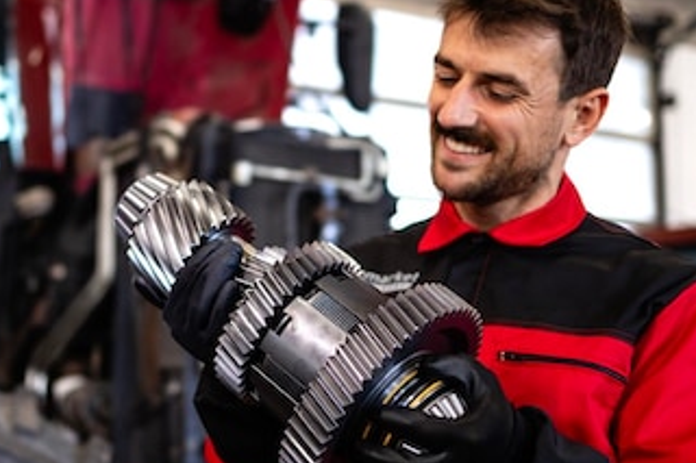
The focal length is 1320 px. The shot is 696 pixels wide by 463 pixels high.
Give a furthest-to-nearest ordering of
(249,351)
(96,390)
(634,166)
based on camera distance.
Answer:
(634,166)
(96,390)
(249,351)

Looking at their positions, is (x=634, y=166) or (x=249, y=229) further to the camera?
(x=634, y=166)

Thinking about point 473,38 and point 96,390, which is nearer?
point 473,38

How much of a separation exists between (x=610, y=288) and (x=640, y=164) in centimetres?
1025

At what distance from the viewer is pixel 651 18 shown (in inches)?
180

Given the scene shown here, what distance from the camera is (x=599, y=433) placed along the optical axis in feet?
4.81

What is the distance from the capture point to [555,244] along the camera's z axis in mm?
1599

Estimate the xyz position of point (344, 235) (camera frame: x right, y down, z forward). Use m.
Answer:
(-0.01, 0.01, 3.25)

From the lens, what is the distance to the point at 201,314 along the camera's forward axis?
1.46 meters

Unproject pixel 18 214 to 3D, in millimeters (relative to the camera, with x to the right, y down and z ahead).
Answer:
(-908, -48, 3571)

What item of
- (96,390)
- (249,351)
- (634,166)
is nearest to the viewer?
(249,351)

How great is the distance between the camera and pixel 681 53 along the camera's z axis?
899 cm

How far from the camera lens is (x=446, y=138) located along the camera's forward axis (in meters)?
1.59

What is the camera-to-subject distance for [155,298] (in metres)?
1.58

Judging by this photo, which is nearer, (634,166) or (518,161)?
(518,161)

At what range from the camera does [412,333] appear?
1317 mm

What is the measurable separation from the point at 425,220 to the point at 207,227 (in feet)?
1.41

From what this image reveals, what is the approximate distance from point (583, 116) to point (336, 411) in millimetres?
541

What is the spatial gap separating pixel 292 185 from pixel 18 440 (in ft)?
3.81

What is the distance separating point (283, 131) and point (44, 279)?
85cm

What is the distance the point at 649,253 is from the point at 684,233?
20.8 ft

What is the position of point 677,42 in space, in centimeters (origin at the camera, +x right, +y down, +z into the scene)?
(187, -108, 771)

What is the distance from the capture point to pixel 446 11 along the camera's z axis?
167 cm
